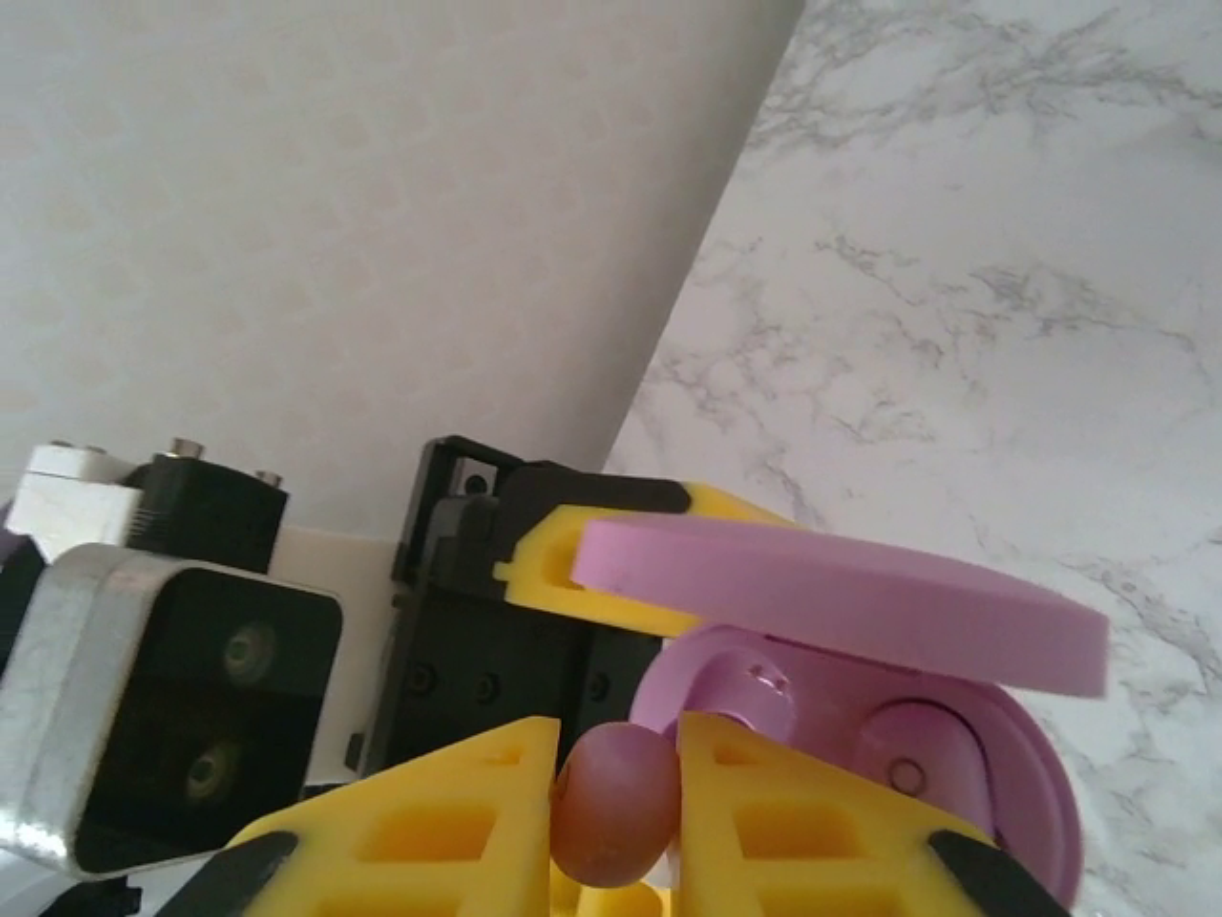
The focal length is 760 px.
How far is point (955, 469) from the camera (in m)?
0.43
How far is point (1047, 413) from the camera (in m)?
0.40
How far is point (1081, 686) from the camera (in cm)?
6.6
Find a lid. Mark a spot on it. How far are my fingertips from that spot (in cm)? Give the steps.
Where the fingertips would meet: pixel (614, 750), depth ≈ 9.3 cm
Lid: pixel (913, 610), depth ≈ 6.4 cm
Ahead = object depth - fingertip depth = 6.4 - 9.3 = -2.9 cm
Right of the fingertips ≈ 2.5 cm
Down from the fingertips ≈ -2.3 cm
Distance = √(ahead² + right² + down²) = √((-2.9)² + 2.5² + (-2.3)²) = 4.5 cm
